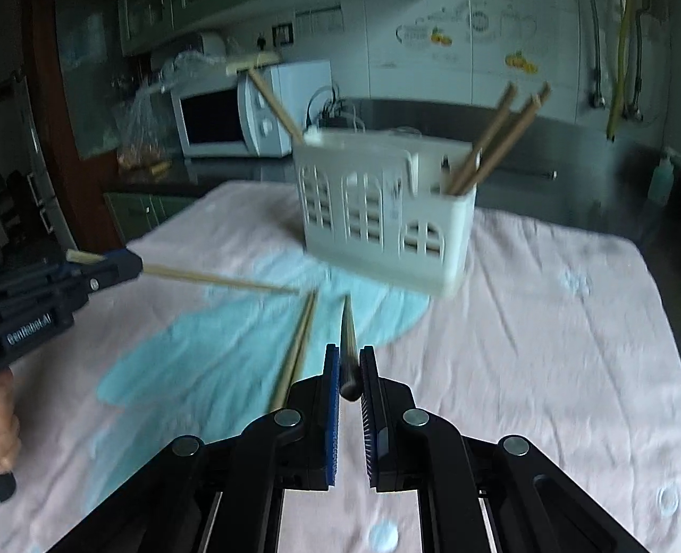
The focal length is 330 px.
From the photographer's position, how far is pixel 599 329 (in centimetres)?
25.4

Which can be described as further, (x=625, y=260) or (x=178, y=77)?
(x=178, y=77)

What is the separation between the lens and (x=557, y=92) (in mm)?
676

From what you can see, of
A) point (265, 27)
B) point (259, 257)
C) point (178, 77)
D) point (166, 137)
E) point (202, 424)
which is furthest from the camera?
point (166, 137)

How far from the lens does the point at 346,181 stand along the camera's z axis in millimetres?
304

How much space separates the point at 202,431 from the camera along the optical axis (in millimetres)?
218

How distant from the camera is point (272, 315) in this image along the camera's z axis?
0.320 metres

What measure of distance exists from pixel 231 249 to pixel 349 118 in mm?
584

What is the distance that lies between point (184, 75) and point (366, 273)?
35.03 inches

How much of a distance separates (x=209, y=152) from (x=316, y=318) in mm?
824

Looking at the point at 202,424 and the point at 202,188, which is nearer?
the point at 202,424

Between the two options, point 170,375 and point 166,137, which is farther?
point 166,137

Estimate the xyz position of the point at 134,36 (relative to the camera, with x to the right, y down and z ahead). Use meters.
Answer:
(-0.766, -0.884, 0.779)

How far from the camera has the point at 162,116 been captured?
3.258 ft

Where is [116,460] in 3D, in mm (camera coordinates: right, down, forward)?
(-184, 151, 189)

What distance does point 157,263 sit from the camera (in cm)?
41.7

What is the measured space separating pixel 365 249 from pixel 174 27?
1.019 m

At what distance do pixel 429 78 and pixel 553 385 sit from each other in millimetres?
929

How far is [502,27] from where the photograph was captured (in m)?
0.638

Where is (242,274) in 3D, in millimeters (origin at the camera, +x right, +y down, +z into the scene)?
(-118, -2, 381)

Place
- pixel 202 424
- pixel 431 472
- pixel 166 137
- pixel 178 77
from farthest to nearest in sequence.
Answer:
pixel 166 137, pixel 178 77, pixel 202 424, pixel 431 472

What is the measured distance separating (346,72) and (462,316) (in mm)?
949

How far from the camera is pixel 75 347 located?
0.288 m
